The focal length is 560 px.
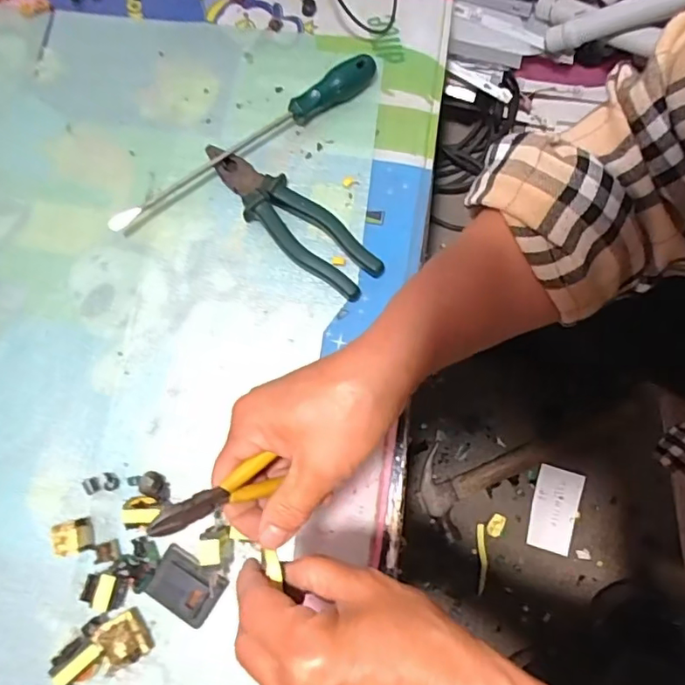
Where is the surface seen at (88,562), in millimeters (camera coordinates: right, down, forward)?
(-209, 181, 457)

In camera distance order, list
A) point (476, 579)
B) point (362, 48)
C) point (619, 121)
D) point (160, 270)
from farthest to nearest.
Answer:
1. point (476, 579)
2. point (362, 48)
3. point (160, 270)
4. point (619, 121)

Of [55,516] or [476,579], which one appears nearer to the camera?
[55,516]

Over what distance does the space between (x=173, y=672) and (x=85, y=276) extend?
0.349 meters

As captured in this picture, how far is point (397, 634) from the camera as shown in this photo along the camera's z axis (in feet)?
0.796

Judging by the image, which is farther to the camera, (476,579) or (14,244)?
(476,579)

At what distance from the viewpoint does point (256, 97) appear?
0.551 metres

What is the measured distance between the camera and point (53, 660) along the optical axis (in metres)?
0.441

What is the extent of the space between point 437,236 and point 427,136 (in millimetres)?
285

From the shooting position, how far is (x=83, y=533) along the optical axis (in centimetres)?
45.6

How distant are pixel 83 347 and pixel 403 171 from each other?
1.104 feet

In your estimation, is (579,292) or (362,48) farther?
(362,48)

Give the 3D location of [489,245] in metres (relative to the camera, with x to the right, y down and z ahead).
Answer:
(0.078, -0.051, 0.295)

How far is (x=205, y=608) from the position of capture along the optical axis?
0.439 meters

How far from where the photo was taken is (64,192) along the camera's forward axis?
537 millimetres

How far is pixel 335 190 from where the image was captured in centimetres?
52.4

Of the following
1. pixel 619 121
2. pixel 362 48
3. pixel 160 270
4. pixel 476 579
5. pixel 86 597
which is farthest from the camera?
pixel 476 579

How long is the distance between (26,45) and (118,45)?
9.5 centimetres

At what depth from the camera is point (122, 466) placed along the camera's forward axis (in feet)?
1.567

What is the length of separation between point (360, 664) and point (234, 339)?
1.022 ft

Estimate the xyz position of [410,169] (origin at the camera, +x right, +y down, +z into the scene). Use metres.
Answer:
(0.065, -0.164, 0.530)

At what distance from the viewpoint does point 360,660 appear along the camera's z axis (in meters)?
0.236

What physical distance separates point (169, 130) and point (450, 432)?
1.673ft
